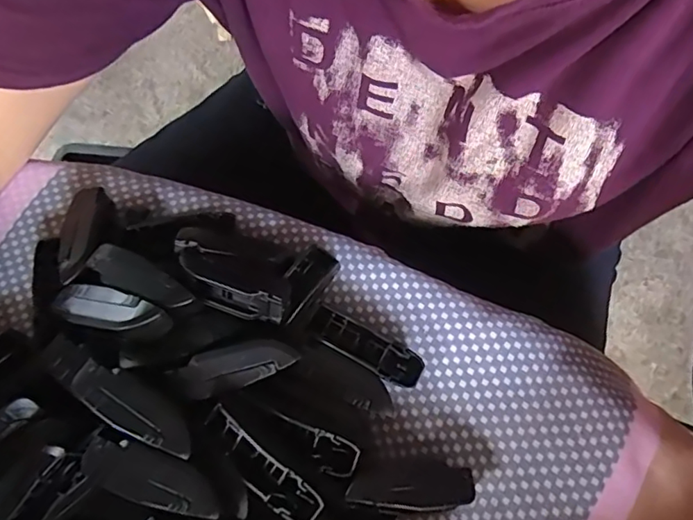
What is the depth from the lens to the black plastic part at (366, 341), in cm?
25.1
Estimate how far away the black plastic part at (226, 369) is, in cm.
22.4
